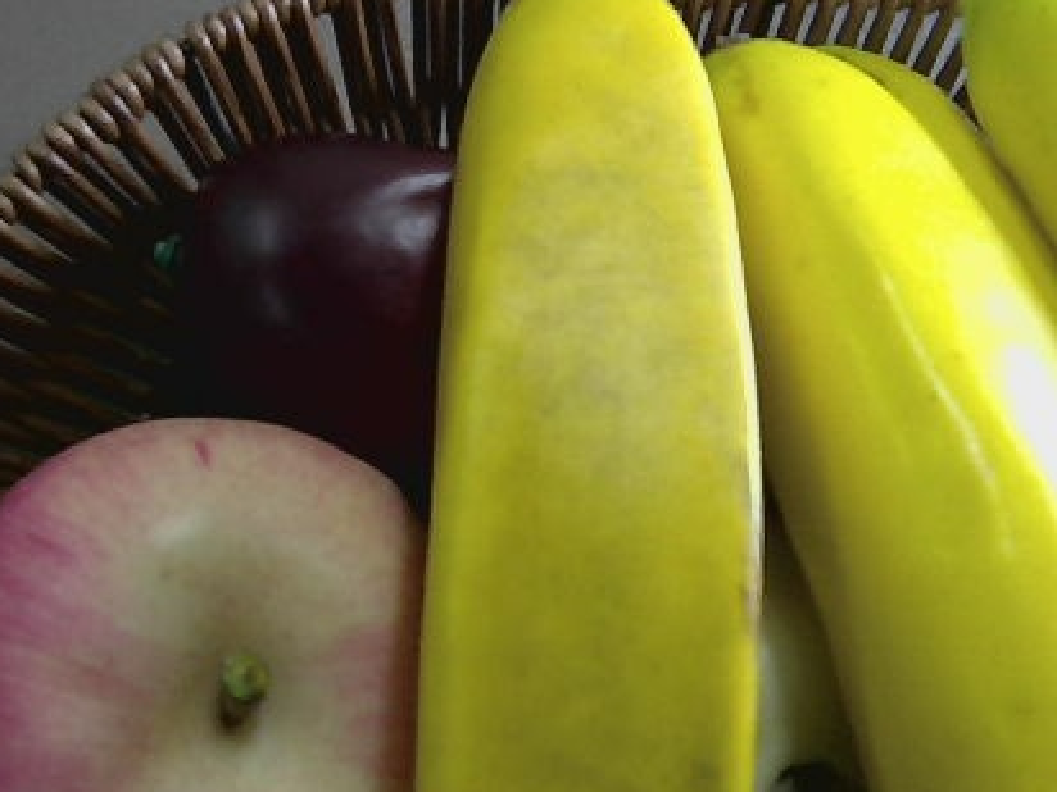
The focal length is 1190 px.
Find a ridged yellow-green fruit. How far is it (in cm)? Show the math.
Location: (591, 601)
Endpoints: (437, 470), (757, 490)
Size in pixels = √((757 − 437)² + (490 − 470)²) = 321 px
True size ≈ 3.7 cm
Distance from the camera = focal length × true size ÷ size in pixels = 1190 × 3.7 ÷ 321 = 13.7 cm
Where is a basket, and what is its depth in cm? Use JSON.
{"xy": [32, 337], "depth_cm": 20.2}
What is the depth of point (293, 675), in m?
0.151
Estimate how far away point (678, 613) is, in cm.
13.1
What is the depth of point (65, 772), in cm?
14.1
